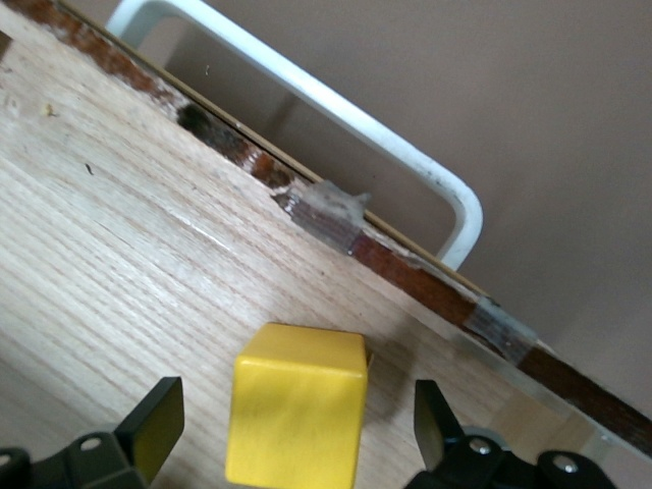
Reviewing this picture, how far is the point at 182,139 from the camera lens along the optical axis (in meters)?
0.135

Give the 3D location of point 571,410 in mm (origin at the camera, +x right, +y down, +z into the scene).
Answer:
(75, 51, 121)

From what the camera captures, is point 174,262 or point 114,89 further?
point 174,262

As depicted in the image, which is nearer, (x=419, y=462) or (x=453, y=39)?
(x=419, y=462)

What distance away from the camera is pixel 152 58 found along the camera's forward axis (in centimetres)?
30.0

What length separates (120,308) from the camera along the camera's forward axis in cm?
19.8

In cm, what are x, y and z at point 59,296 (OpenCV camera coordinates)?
(-13.8, 2.6, 20.0)

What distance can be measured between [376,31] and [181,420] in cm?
27.1

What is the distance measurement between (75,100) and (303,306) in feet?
0.486

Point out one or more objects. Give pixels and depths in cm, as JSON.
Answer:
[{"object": "block", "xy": [297, 418], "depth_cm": 14.3}, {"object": "handle", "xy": [336, 102], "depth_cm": 15.3}]

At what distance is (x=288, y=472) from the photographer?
14.5cm

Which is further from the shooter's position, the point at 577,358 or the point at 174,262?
the point at 577,358

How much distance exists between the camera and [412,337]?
18.8cm

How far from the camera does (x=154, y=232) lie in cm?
19.3

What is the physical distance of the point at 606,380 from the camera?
292mm

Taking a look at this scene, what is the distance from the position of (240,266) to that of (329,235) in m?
0.084

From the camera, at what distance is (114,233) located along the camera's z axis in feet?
0.638

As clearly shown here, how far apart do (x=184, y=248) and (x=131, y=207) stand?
0.108 ft
